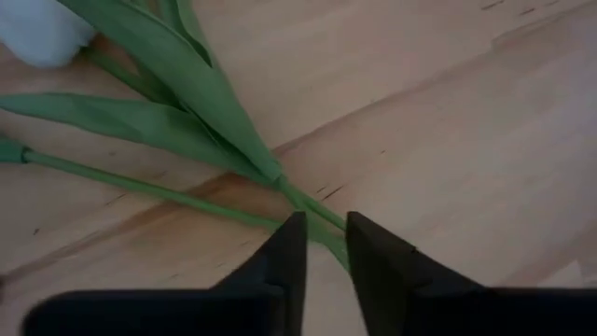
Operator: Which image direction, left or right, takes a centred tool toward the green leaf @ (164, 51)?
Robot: Left.
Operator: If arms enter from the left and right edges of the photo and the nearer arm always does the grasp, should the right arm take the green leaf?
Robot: No.
